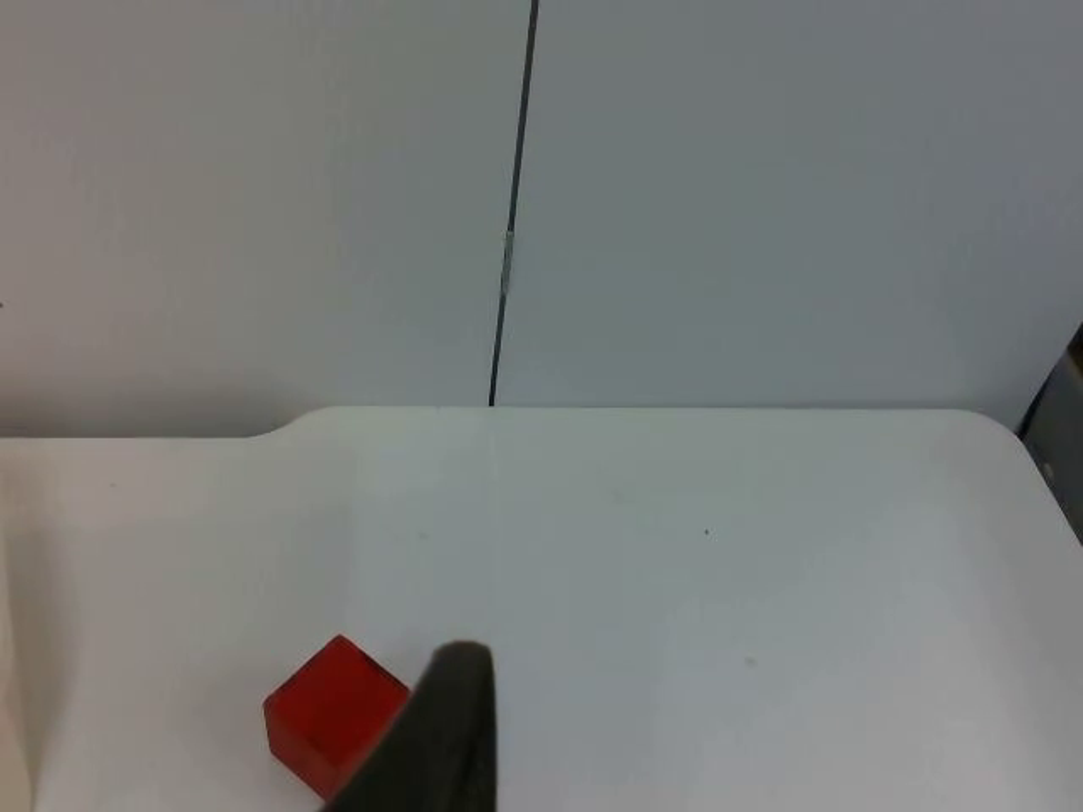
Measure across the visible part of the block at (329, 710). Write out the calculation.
Real size: about 6.5 cm
Opposite edges: (284, 766), (371, 660)
Size in pixels = sqrt((371 - 284)^2 + (766 - 660)^2) = 137 px
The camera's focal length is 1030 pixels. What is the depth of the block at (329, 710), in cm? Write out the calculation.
Depth = focal length * real size / size in pixels = 1030 * 6.5 / 137 = 48.9 cm
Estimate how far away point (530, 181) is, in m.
0.567
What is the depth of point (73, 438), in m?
0.646
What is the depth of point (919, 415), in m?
0.754
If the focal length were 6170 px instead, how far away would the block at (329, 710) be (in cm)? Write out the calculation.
Depth = focal length * real size / size in pixels = 6170 * 6.5 / 137 = 292.7 cm
